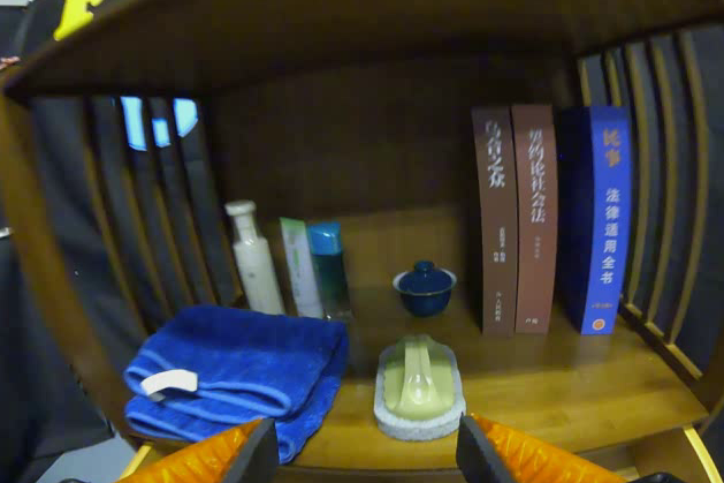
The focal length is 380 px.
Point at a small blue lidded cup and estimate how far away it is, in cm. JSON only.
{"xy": [425, 288], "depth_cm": 41.9}
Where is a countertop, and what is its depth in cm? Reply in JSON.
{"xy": [542, 402], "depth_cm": 27.6}
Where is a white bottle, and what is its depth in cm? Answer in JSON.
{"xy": [253, 256], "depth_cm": 43.1}
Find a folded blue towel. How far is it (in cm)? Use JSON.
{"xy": [237, 372], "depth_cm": 28.1}
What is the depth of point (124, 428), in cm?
27.8
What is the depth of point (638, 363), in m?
0.287
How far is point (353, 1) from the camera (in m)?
0.205
